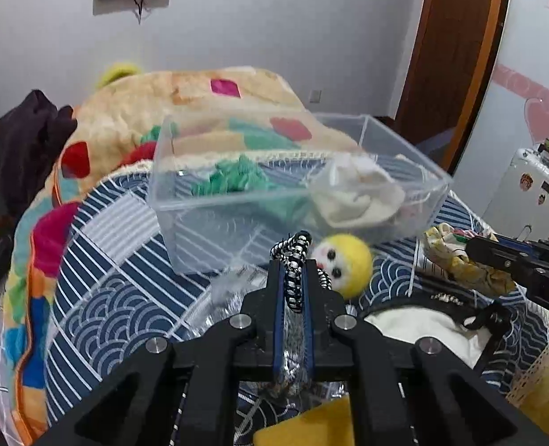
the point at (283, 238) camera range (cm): 20
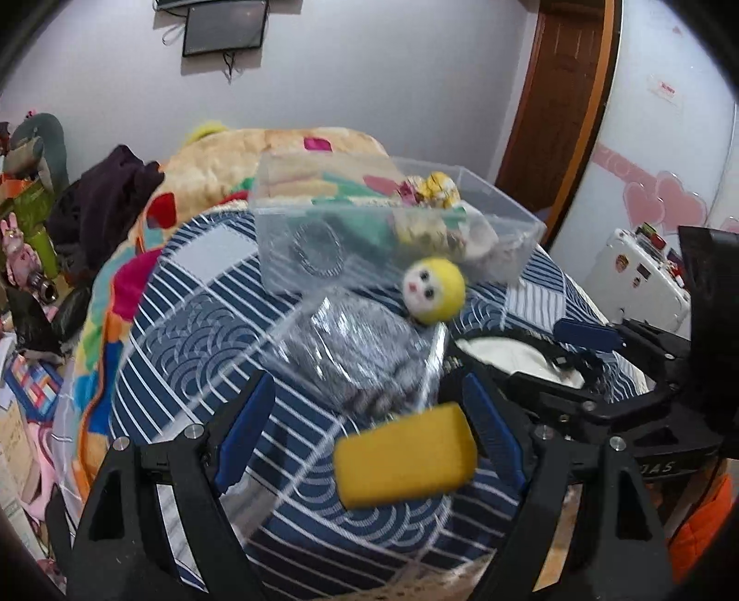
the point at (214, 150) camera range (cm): 59
